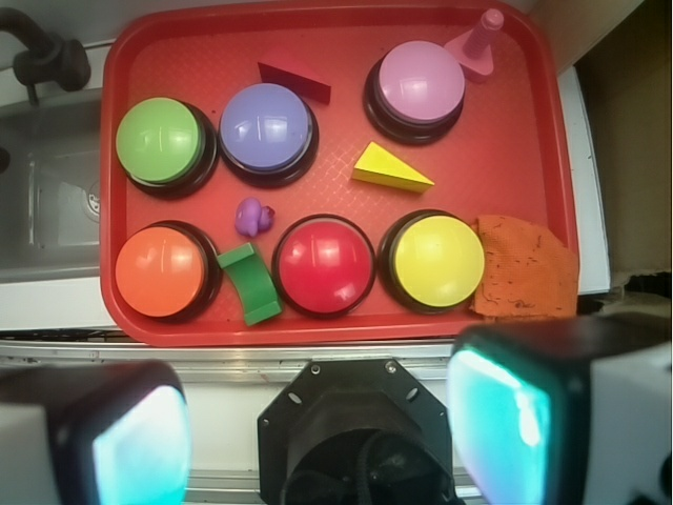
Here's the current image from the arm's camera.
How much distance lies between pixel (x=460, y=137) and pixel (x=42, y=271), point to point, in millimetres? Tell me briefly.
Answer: 398 millimeters or so.
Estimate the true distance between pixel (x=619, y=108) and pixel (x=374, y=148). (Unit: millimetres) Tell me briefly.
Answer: I'd say 224 millimeters.
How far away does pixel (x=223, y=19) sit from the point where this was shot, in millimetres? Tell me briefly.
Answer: Pixel (x=223, y=19) sits about 301 millimeters away.
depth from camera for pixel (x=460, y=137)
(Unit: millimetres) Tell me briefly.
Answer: Roughly 304 millimeters from the viewpoint.
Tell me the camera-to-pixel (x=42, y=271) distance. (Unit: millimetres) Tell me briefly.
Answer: 301 millimeters from the camera.
